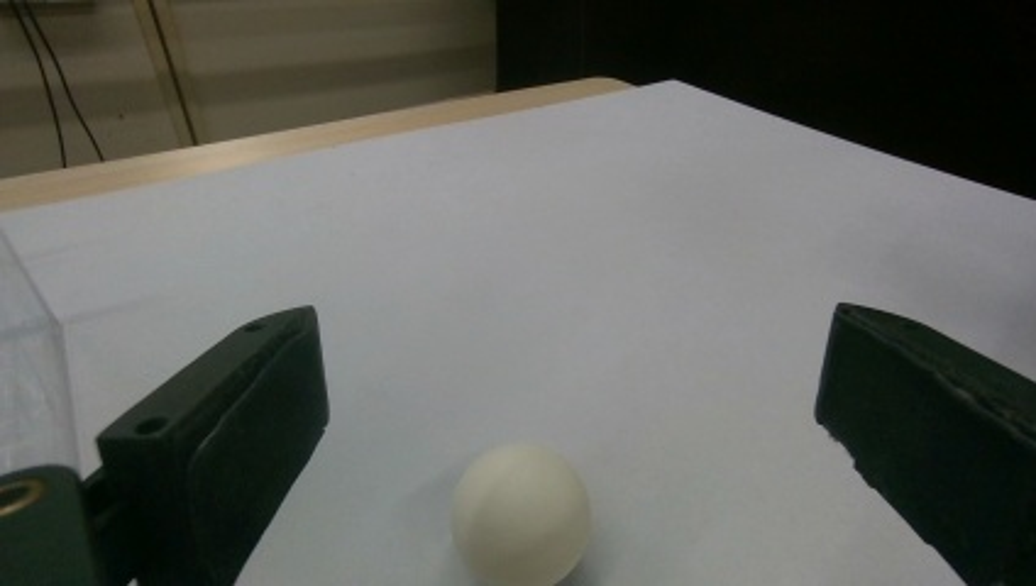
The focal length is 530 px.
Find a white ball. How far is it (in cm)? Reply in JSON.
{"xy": [519, 496], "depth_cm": 14.0}
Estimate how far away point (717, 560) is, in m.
0.168
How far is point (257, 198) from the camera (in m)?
0.324
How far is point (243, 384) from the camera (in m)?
0.065
